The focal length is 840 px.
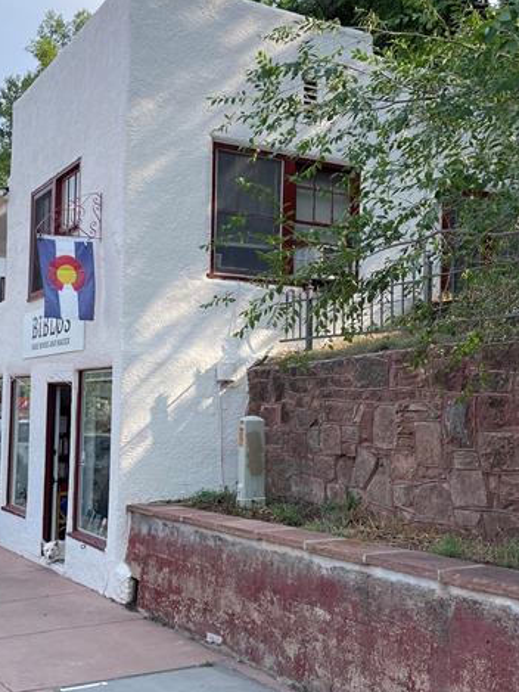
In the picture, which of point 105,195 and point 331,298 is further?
point 105,195

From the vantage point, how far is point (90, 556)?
8707 mm

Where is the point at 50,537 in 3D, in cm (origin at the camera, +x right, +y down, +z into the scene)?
(-254, 234, 1017)

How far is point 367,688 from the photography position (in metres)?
4.99

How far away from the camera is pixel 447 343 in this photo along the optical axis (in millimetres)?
5969

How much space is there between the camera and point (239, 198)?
9170 mm

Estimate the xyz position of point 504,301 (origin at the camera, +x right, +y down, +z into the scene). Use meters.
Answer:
(1.62, -0.29, 5.66)

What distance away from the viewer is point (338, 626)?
5255 mm

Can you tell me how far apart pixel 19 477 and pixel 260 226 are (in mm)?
4923

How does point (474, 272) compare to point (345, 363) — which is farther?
point (345, 363)

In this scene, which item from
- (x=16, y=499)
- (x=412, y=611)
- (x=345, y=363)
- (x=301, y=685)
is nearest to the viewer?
(x=412, y=611)

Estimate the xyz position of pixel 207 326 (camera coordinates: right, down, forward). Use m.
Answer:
(-0.55, -0.20, 8.74)

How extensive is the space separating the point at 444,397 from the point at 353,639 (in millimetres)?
1855

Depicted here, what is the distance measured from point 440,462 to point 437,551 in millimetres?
956

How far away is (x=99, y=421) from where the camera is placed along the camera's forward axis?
29.0ft

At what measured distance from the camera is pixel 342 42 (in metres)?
10.1

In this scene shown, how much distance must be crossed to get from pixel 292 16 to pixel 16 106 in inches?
180

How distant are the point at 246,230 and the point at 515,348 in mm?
4415

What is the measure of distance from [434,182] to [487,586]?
7.72 feet

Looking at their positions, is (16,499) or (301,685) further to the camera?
(16,499)

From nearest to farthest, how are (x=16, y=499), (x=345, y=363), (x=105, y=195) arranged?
(x=345, y=363) → (x=105, y=195) → (x=16, y=499)

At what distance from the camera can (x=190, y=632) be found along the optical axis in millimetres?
6898

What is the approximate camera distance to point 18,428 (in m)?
11.4
